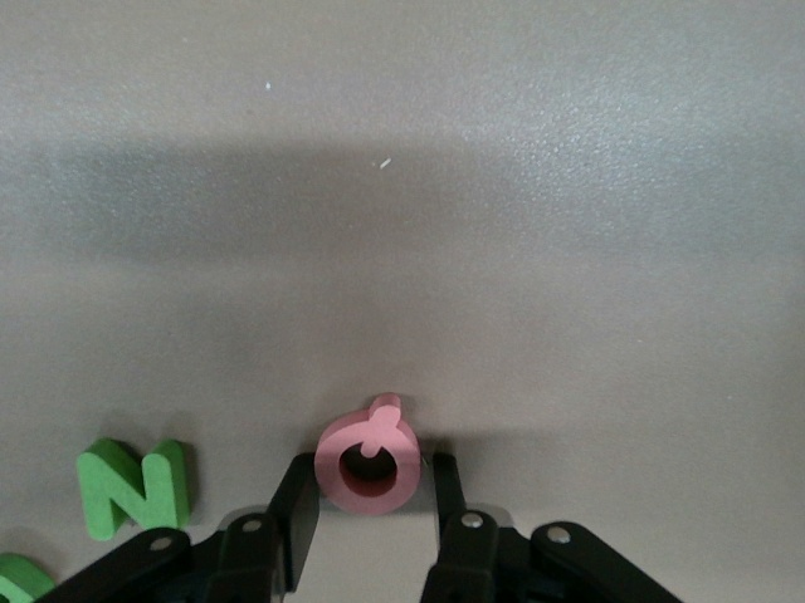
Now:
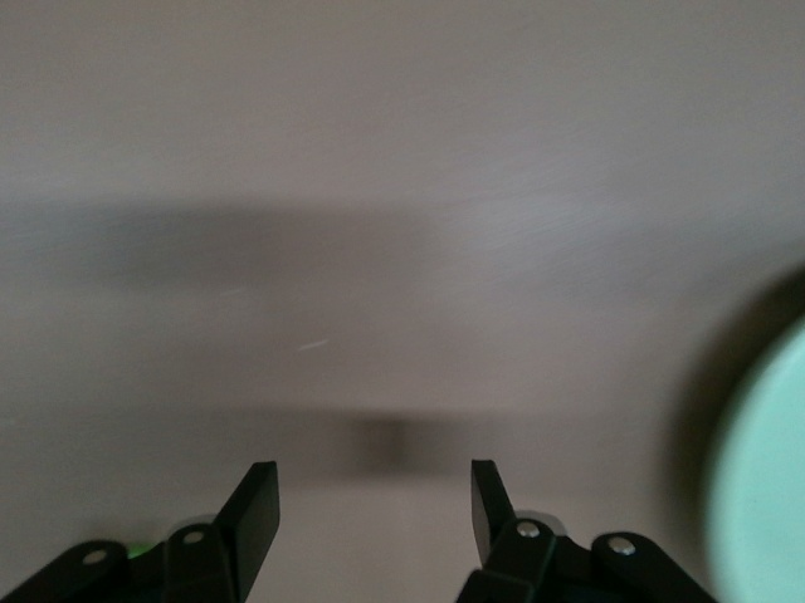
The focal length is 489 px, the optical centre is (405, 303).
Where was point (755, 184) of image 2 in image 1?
out of view
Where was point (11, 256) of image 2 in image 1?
out of view
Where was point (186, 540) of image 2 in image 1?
on the gripper
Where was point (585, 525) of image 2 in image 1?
[770, 414]
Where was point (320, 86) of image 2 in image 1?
out of view
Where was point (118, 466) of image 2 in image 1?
[140, 340]
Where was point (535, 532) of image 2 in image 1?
on the gripper
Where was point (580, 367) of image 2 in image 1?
[783, 184]
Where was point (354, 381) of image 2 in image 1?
[452, 212]
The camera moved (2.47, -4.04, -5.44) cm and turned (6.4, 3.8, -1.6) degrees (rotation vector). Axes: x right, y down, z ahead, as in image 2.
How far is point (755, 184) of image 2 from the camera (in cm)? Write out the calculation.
Match in image 1: out of view, so can't triangulate
Depth ≈ 19.0 cm
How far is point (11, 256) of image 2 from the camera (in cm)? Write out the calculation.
Match in image 1: out of view, so can't triangulate
Depth ≈ 18.0 cm
